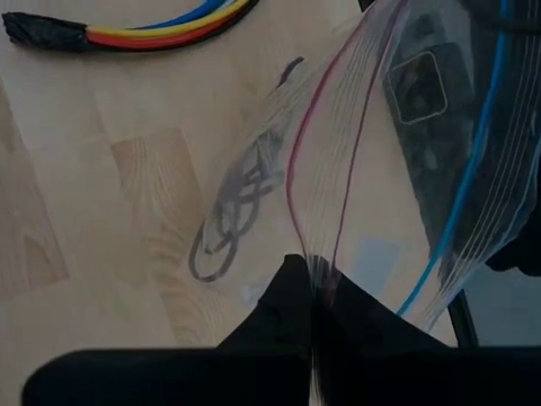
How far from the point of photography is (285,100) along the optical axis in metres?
0.255

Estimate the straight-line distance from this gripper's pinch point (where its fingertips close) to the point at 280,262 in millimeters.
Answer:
140

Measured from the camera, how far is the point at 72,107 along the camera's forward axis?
0.212 metres

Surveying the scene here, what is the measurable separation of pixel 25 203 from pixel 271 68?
172mm

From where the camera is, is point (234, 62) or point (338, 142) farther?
point (338, 142)

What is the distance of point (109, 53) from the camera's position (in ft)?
0.720

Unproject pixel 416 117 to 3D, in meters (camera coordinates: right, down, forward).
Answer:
(0.106, -0.062, 0.264)

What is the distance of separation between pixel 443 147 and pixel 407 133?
0.029m

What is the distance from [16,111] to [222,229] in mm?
133

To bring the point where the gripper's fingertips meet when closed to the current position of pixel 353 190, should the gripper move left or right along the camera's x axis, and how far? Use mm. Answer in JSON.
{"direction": "right", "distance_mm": 49}

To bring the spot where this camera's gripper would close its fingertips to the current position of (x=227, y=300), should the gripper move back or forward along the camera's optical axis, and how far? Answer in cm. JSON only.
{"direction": "forward", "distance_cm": 12.6}

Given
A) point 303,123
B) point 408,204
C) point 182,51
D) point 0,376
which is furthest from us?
point 408,204

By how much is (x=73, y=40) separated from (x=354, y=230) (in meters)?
0.214

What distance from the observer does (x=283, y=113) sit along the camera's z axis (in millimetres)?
253

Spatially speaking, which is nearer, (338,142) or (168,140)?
(168,140)

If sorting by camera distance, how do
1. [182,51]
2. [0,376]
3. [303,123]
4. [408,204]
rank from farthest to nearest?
1. [408,204]
2. [303,123]
3. [182,51]
4. [0,376]

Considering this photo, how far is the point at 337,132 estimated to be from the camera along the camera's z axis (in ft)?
0.871

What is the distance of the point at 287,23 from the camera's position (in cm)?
26.0

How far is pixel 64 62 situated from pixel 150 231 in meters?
0.109

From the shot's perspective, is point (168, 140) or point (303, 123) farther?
point (303, 123)

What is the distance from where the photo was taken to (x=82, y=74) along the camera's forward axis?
21.4 centimetres

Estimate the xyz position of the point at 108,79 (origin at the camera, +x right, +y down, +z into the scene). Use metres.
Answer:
(-0.096, -0.074, 0.219)

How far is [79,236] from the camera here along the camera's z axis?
0.209 metres

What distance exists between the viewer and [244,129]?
0.245 m

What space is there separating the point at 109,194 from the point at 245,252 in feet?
0.294

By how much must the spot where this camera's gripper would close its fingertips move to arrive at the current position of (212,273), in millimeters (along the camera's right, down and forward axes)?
(-49, 25, 123)

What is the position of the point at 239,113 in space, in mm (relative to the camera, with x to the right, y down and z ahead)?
(-21, -60, 244)
